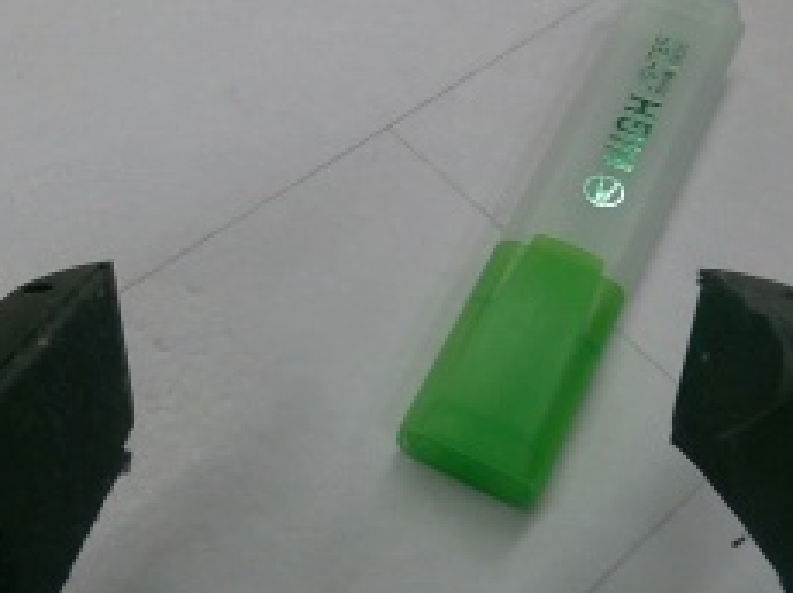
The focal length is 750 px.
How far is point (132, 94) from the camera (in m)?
0.17
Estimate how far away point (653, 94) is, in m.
0.15
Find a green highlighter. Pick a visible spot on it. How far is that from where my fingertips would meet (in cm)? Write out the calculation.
Where the fingertips would meet: pixel (388, 350), depth ≈ 10.8 cm
Green highlighter: pixel (491, 418), depth ≈ 11.9 cm
Forward = object depth − fingertip depth = 11.9 − 10.8 = 1.1 cm
Right of the fingertips ≈ 1.7 cm
Down from the fingertips ≈ 1.0 cm
Total distance = √(forward² + right² + down²) = √(1.1² + 1.7² + 1.0²) = 2.3 cm
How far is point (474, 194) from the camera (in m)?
0.15
